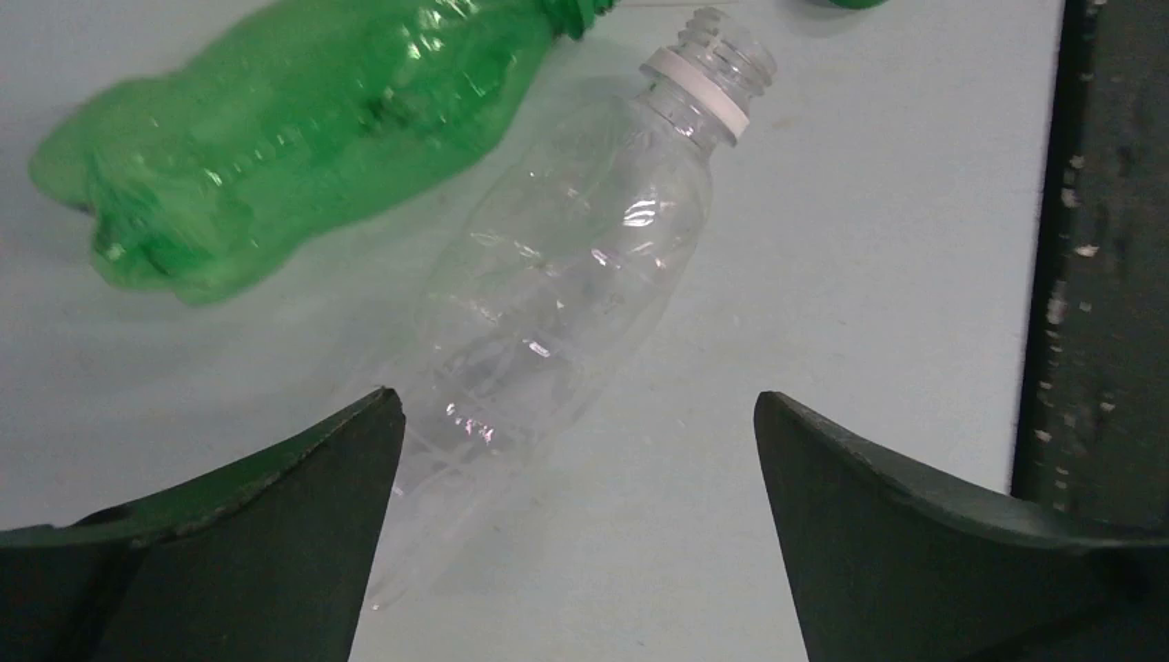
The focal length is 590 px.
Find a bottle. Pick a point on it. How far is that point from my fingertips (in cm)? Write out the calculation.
Where the fingertips would meet: pixel (578, 403), depth: about 14.9 cm
Bottle: pixel (553, 279), depth: about 20.0 cm
Ahead = object depth - fingertip depth = 20.0 - 14.9 = 5.1 cm
Right of the fingertips: about -0.9 cm
Down from the fingertips: about -3.6 cm
Distance = sqrt(ahead^2 + right^2 + down^2) = sqrt(5.1^2 + (-0.9)^2 + (-3.6)^2) = 6.3 cm
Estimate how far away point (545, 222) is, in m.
0.197
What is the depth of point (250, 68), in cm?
14.6
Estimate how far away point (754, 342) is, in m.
0.203
